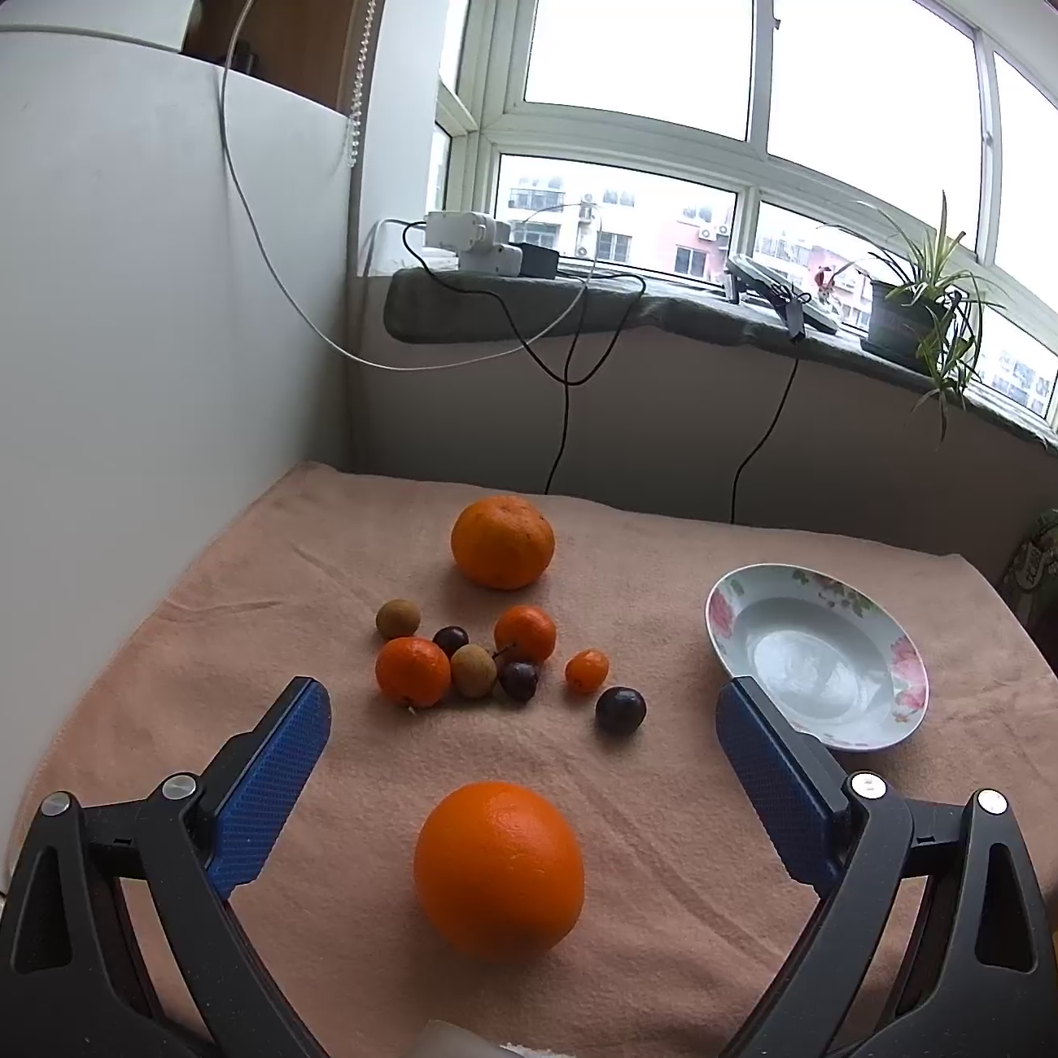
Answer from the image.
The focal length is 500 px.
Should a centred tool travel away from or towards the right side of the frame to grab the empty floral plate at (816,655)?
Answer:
Towards
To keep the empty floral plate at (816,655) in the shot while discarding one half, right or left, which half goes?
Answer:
Left
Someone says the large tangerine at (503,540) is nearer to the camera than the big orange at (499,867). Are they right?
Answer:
No
